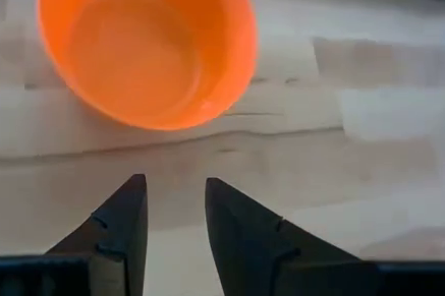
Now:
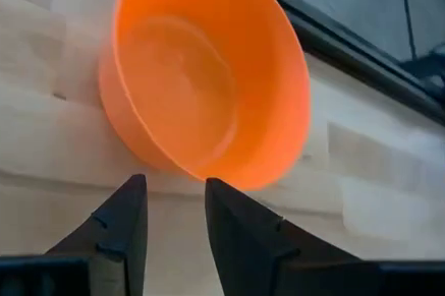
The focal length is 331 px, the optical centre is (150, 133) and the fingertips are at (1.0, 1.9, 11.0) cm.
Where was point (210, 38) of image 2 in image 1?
out of view
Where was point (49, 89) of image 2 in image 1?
[21, 84]
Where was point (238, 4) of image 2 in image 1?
out of view
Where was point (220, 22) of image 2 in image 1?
out of view
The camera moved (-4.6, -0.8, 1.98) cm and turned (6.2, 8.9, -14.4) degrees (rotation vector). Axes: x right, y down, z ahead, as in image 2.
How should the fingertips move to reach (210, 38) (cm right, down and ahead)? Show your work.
In image 1: out of view, so can't triangulate
Estimated depth ~ 20.2 cm
Right of the camera = (x - centre x) * depth / focal length = (210 - 150) * 20.2 / 331 = 3.7 cm
Down from the camera = (y - centre y) * depth / focal length = (38 - 133) * 20.2 / 331 = -5.8 cm
From the fingertips = (right, down, depth) - fingertips = (3.7, -5.8, 20.2) - (1.0, 1.9, 11.0) = (2.7, -7.7, 9.2) cm
Would closing now pinch that exact spot? no
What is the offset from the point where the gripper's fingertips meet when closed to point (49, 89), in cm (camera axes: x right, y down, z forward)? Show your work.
In image 1: (21, 84)
Lens distortion: small
Without the rotation = (21, 84) rotated by (-6.2, -8.9, 14.4) degrees = (-26, 79)
Shift in x = -26 - 49 = -75 px
Pixels from centre = -26 - 150 = -176 px
Depth = (focal length * move right - pixels from centre * move ahead) / shift = (331 * (-4.6) - (-176) * 1.98) / (-75) = (-1522.6 - (-348.48)) / (-75) = -1174.12 / (-75) = 15.7 cm
Right of the camera = (x - centre x) * depth / focal length = (49 - 150) * 15.7 / 331 = -4.8 cm
Down from the camera = (y - centre y) * depth / focal length = (89 - 133) * 15.7 / 331 = -2.1 cm
From the fingertips = (right, down, depth) - fingertips = (-4.8, -2.1, 15.7) - (1.0, 1.9, 11.0) = (-5.8, -4.0, 4.7) cm
Would closing now pinch that exact spot? no
